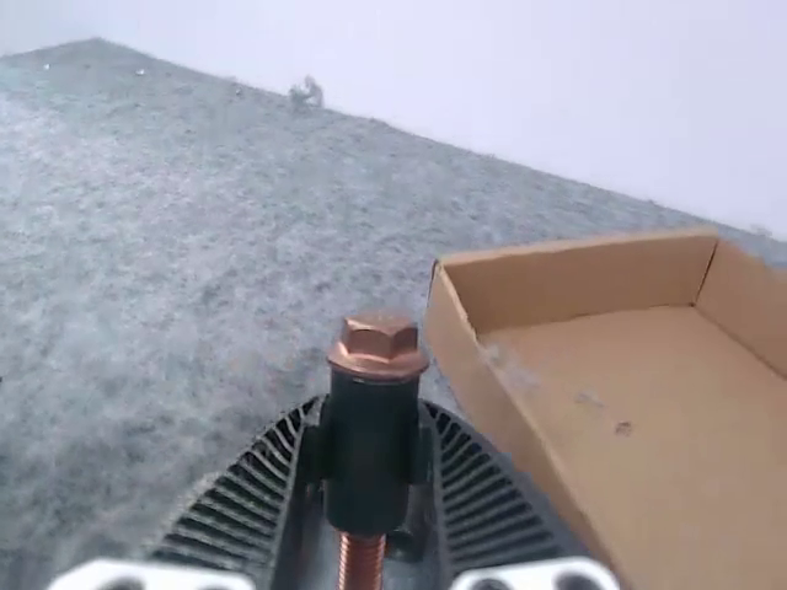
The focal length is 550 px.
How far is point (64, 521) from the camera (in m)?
0.165
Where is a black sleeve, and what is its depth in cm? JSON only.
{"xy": [370, 459], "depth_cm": 10.7}
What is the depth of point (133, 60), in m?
0.593
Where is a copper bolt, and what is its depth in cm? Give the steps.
Location: (378, 348)
Opposite edges: (333, 347), (418, 347)
Size in the image = 418 − 333 = 85 px
Actual size ≈ 1.7 cm
Distance from the camera = focal length × actual size ÷ size in the image = 550 × 1.7 ÷ 85 = 11.0 cm
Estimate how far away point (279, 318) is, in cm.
26.0
